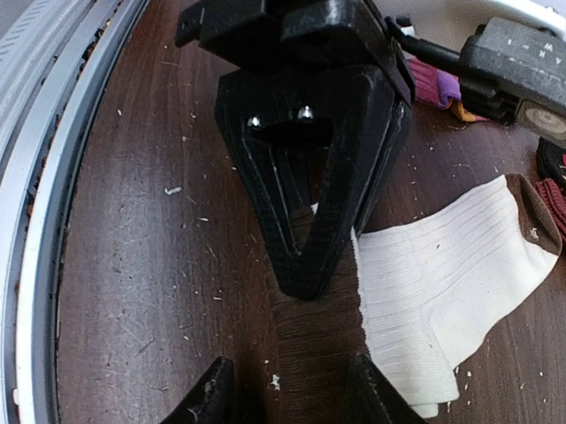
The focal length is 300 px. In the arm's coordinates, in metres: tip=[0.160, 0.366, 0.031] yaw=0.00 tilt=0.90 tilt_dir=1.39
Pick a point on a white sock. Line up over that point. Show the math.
White sock: at (443, 276)
Going straight down, the gripper lands at: (280, 368)
Error right in the picture ≈ 0.089 m
Error up in the picture ≈ 0.040 m
Picture right, in the arm's axes = (cos(yaw), sin(yaw)) = (cos(0.00), sin(0.00)) = (1.000, 0.000)
Picture up, in the arm's axes = (-sin(yaw), cos(yaw)) = (0.000, 1.000)
Move = error right * picture right + error up * picture up = 0.089 * (1.000, 0.000) + 0.040 * (0.000, 1.000) = (0.089, 0.040) m
New position = tip + move = (0.160, 0.366) + (0.089, 0.040) = (0.249, 0.406) m
Length of the move = sqrt(0.089^2 + 0.040^2) = 0.098 m
Already lined up (within 0.02 m)? 0.098 >= 0.02, so no
